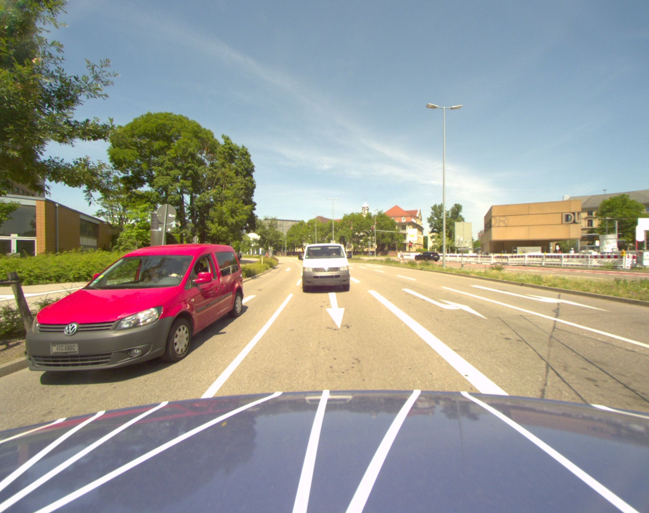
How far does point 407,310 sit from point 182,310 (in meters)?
5.74

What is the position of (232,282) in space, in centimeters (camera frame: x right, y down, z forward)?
(-216, 62, 635)

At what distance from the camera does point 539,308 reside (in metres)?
7.34

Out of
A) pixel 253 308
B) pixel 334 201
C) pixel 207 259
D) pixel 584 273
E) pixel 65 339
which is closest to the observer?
pixel 65 339

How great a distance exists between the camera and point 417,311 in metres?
7.43

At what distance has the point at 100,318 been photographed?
3.48 metres

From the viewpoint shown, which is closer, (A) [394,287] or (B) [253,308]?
(B) [253,308]

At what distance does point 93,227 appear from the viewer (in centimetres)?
2772

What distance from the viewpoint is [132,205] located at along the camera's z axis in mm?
35240

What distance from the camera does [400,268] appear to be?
25.0 metres

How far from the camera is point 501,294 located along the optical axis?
9744 mm

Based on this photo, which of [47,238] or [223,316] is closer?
[223,316]

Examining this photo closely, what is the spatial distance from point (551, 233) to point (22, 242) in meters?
53.2

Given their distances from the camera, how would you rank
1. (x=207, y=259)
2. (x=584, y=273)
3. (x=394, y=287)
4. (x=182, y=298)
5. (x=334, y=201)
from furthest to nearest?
(x=334, y=201) → (x=584, y=273) → (x=394, y=287) → (x=207, y=259) → (x=182, y=298)

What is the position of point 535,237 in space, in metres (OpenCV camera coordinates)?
(26.88, -2.42, 33.92)

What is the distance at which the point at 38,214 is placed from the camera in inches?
832

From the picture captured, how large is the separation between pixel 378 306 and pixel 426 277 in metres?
9.49

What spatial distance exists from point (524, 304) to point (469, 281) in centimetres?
599

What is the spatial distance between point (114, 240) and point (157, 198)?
7.92 m

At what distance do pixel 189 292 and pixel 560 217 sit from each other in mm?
42469

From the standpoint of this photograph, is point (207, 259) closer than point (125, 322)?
No

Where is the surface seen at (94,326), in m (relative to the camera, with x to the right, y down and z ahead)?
(-2.82, 0.86, 3.33)

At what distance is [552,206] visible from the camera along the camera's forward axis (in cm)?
3314
